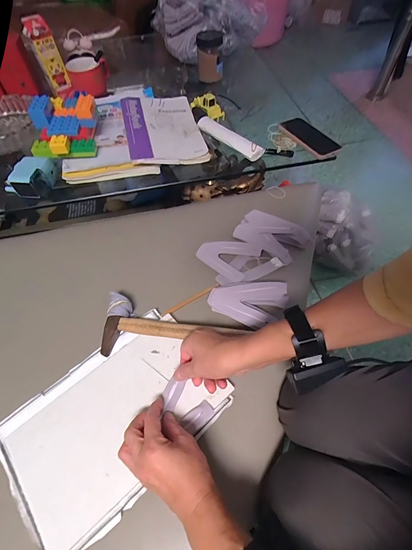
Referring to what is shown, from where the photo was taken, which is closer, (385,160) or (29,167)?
(29,167)

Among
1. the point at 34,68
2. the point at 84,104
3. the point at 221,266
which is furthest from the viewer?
the point at 34,68

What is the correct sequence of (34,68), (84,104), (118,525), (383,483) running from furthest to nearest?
(34,68)
(84,104)
(118,525)
(383,483)

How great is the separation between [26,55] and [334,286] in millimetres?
1113

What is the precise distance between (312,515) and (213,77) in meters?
1.061

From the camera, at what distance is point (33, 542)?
337 millimetres

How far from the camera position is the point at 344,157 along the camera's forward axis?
128.3cm

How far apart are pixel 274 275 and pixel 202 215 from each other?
0.229m

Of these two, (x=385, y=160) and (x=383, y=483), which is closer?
(x=383, y=483)

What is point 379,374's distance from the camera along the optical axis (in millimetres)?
378

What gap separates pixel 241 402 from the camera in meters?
0.419

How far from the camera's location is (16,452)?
0.388m

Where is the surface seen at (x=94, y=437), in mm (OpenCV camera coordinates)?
(-152, 223, 391)

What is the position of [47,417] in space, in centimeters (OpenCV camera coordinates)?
(-22.6, 20.2, 40.7)

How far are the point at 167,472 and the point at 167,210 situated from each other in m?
0.494

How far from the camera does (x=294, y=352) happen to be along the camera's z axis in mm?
338

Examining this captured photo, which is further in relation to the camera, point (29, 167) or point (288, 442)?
point (29, 167)

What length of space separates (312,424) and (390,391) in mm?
105

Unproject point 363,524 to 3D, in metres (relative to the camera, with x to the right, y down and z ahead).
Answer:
(0.159, 0.252, 0.289)

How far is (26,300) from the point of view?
1.831 ft

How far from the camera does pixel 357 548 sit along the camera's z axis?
28.1cm

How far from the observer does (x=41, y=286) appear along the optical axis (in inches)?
22.41

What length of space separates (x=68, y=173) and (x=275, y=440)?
2.088 feet
